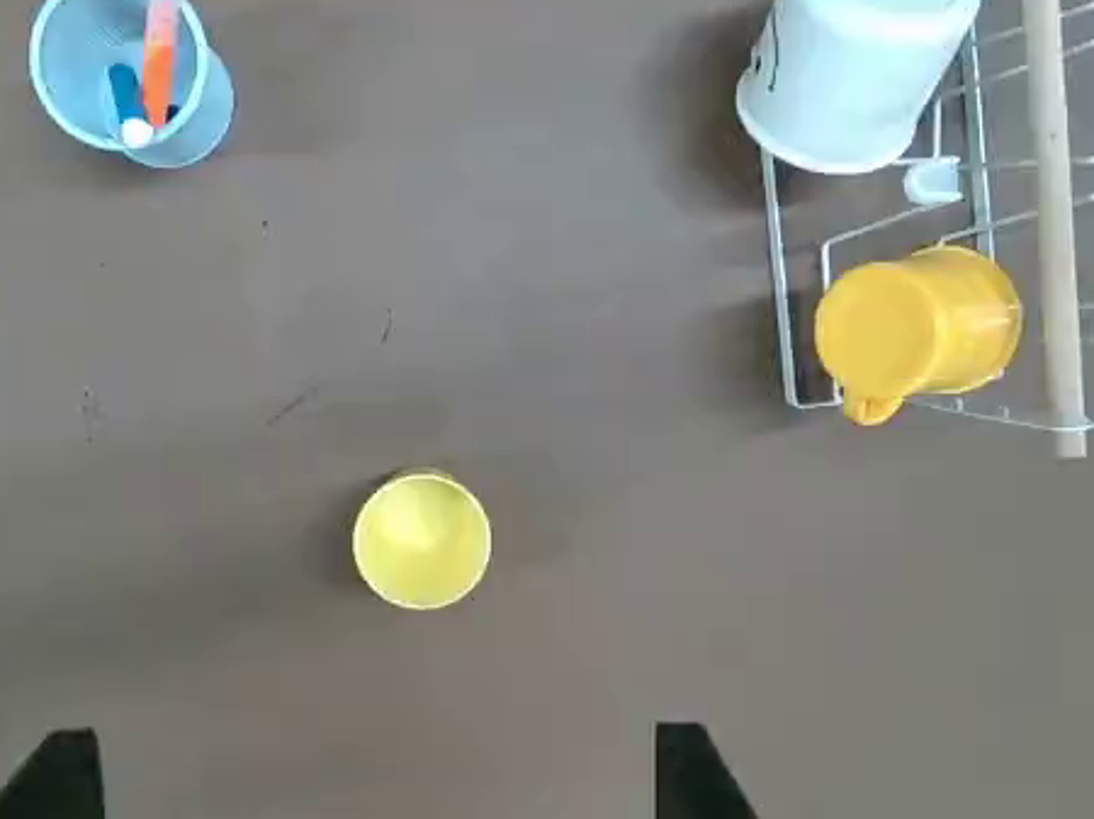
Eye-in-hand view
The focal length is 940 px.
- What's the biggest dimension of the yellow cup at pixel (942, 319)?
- 9.7 centimeters end to end.
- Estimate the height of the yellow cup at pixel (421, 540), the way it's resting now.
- It's 6.3 centimeters tall.
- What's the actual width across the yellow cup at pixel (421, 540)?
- Best guess: 7.8 centimeters.
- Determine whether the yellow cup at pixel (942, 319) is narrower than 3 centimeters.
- no
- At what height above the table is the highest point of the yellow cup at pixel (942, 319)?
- It reaches 16.1 centimeters.
